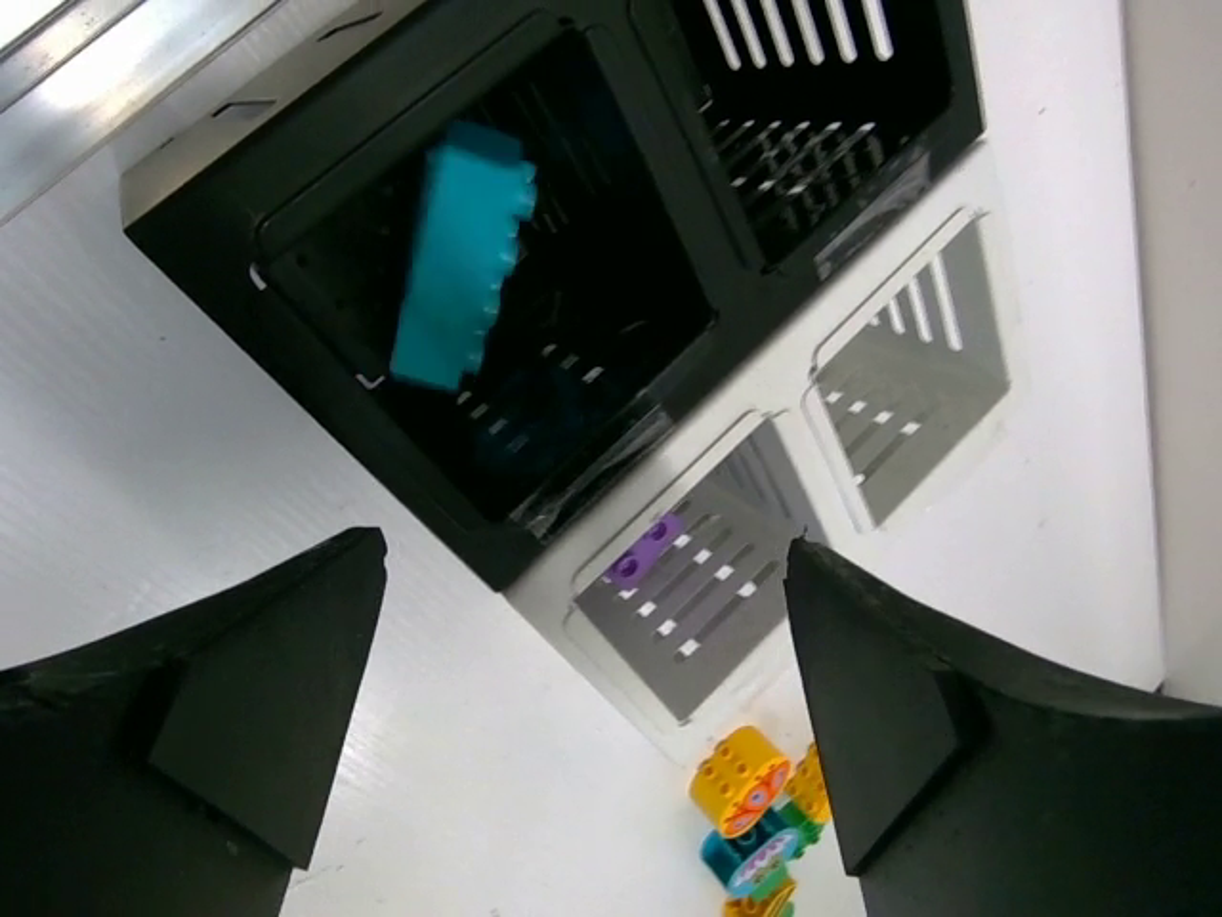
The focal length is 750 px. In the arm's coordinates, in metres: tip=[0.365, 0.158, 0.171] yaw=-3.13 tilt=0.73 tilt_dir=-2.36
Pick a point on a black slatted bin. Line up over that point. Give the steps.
Black slatted bin: pixel (191, 182)
Going straight down, the gripper lands at: (500, 482)
Offset right in the picture ≈ -0.054 m
Offset up in the picture ≈ 0.069 m
Picture right, in the arm's axes = (cos(yaw), sin(yaw)) = (cos(-3.13), sin(-3.13)) = (-1.000, -0.012)
Picture up, in the arm's axes = (-sin(yaw), cos(yaw)) = (0.012, -1.000)
Move = offset right · picture right + offset up · picture up = -0.054 · (-1.000, -0.012) + 0.069 · (0.012, -1.000) = (0.055, -0.068) m
New position = tip + move = (0.365, 0.158) + (0.055, -0.068) = (0.420, 0.090) m
Length of the move = √(0.055² + (-0.068)²) = 0.087 m
Lined up before the move (within 0.02 m)? 0.087 ≥ 0.02, so no
